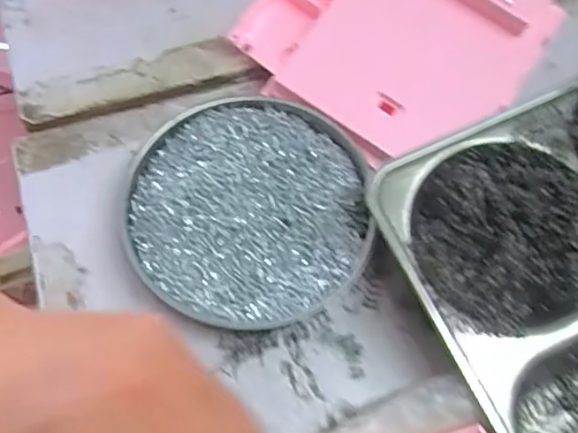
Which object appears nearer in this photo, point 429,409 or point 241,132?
point 429,409

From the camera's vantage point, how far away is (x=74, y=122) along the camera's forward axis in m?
0.347

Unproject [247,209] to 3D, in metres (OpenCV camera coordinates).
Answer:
(-0.023, -0.004, 0.315)

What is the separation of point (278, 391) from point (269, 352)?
0.020 metres

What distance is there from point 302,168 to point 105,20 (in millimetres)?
169

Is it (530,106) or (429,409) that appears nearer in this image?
(429,409)

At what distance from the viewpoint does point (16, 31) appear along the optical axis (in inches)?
14.58

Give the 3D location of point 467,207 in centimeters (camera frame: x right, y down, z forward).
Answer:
(8.9, -0.5, 28.2)

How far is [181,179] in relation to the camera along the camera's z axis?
12.27 inches

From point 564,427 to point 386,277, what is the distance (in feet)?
0.369

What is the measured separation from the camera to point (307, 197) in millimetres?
320

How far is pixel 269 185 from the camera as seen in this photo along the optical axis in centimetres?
32.2

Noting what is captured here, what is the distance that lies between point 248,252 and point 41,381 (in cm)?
17.4

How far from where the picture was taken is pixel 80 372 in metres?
0.143

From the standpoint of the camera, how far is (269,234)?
0.315 meters

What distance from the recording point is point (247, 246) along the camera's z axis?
0.309 m

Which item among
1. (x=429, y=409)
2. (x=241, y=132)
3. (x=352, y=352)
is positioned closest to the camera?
(x=429, y=409)

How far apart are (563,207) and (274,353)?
6.37 inches

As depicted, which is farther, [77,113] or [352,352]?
[77,113]

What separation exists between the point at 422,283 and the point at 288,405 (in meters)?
0.091

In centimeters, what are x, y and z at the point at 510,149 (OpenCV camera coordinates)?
(11.6, -3.5, 29.7)

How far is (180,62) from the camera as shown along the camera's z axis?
1.186ft

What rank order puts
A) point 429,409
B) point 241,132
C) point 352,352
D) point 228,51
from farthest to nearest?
point 228,51 > point 241,132 > point 352,352 > point 429,409
